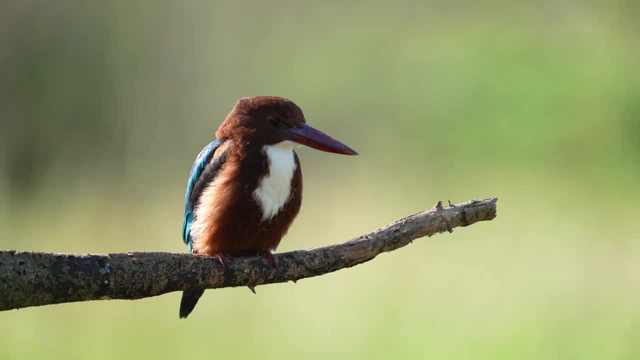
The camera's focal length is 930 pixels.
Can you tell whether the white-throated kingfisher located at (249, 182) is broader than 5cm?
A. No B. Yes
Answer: B
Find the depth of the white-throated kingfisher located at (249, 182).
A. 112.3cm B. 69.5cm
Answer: B
